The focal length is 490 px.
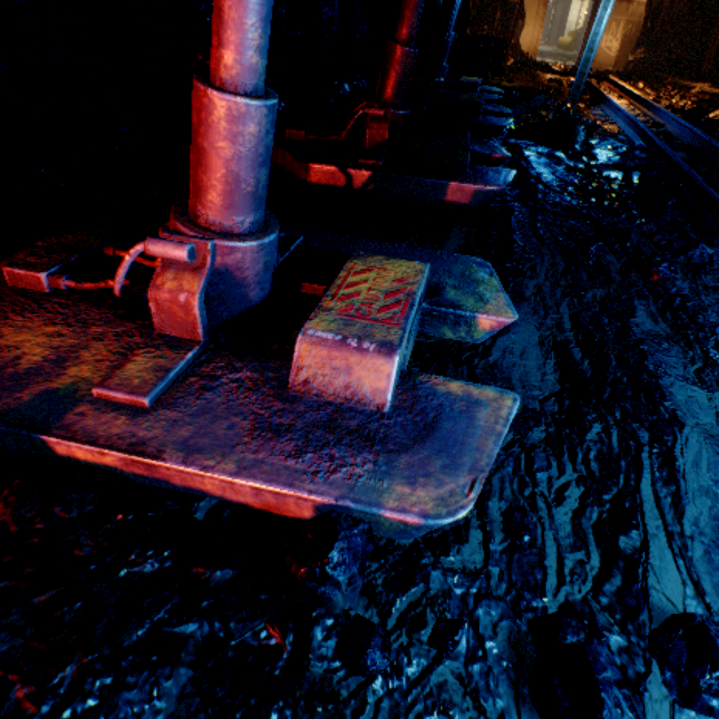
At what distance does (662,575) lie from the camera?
1299 mm

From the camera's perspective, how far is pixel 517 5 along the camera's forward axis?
1579 centimetres

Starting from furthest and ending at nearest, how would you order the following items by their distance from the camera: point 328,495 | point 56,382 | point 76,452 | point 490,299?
1. point 490,299
2. point 56,382
3. point 76,452
4. point 328,495

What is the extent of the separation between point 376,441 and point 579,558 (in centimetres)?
65

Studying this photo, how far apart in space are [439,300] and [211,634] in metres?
1.52

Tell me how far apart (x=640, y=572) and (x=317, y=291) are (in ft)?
5.27

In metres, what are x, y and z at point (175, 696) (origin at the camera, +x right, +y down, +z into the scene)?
(-0.35, 0.66, 1.03)

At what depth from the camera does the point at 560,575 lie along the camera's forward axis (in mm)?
1292

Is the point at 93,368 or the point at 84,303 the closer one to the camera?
the point at 93,368

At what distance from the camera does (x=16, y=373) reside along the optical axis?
1655 millimetres

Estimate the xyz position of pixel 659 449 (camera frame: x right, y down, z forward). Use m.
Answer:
(1.06, 0.32, 1.68)

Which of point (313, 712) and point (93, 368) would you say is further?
point (93, 368)

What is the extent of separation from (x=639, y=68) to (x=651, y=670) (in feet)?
73.6

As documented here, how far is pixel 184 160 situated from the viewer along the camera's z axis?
4.04 m

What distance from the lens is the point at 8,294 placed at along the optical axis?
79.8 inches

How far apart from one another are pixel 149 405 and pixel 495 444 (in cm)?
105

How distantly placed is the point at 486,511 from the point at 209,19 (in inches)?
222

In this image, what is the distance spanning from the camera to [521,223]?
3.55 metres

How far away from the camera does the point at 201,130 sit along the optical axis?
1.59 meters

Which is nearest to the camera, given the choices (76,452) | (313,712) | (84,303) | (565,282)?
(313,712)

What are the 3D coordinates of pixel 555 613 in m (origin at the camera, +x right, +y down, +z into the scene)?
(0.47, 0.60, 1.16)

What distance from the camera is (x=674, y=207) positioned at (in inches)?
169

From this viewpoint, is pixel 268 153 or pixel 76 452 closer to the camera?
pixel 76 452
